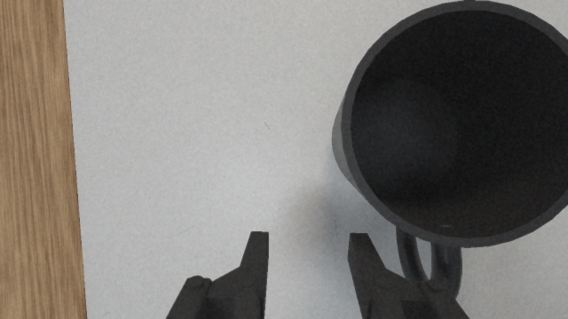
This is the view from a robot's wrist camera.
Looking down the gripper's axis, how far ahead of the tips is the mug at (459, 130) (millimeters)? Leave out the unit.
80
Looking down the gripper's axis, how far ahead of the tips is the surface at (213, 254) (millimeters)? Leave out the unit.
71
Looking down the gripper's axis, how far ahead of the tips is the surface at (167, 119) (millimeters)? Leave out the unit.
105
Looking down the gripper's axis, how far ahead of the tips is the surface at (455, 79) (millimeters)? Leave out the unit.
62
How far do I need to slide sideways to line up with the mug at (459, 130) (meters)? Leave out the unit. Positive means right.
0.089
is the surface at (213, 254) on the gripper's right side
No.
